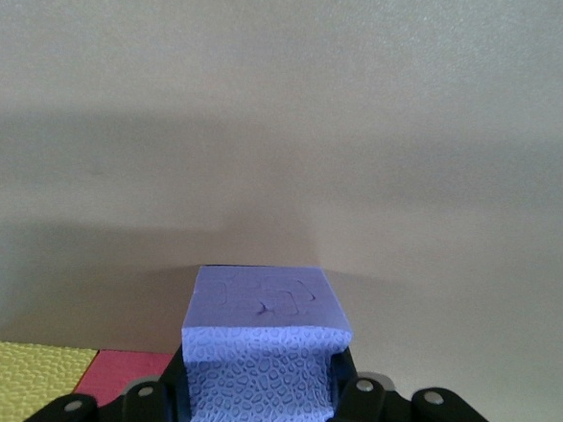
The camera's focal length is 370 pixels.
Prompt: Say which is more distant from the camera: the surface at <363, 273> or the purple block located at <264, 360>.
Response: the surface at <363, 273>

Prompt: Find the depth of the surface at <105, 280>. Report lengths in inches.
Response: 7.3 inches

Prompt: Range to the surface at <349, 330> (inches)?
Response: 5.3 inches

